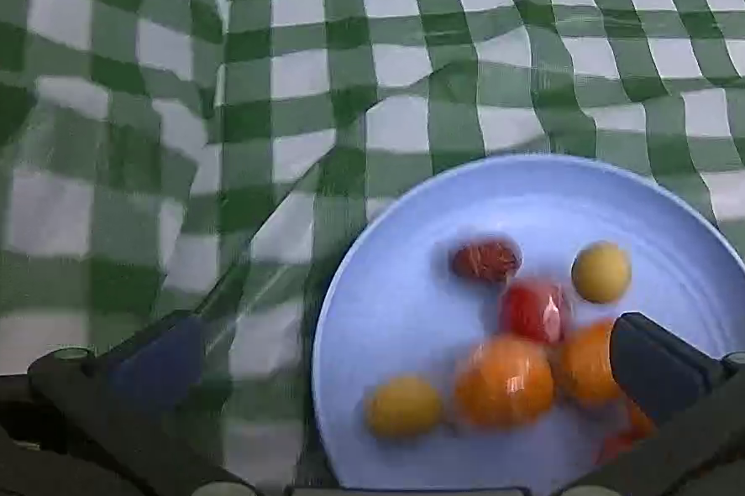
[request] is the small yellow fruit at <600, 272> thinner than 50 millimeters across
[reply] yep
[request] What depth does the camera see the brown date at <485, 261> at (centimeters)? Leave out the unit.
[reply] 26.3
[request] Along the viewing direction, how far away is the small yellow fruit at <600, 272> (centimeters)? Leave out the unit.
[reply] 25.2
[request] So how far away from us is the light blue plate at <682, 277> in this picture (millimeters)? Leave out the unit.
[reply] 267
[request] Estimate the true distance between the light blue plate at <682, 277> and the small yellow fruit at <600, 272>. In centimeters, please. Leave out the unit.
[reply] 4.9
